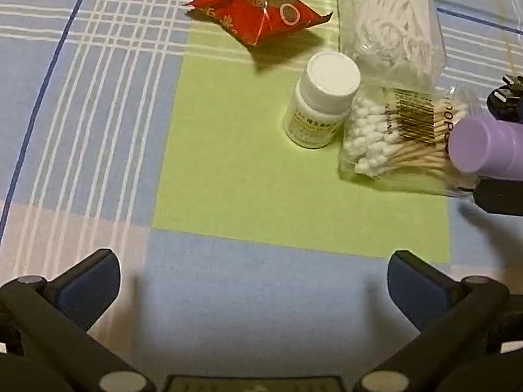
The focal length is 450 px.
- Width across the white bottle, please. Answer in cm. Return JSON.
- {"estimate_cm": 2.6}
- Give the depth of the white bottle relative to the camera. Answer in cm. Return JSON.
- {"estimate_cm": 18.9}
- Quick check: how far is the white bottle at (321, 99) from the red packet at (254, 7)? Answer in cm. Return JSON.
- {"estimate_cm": 7.0}
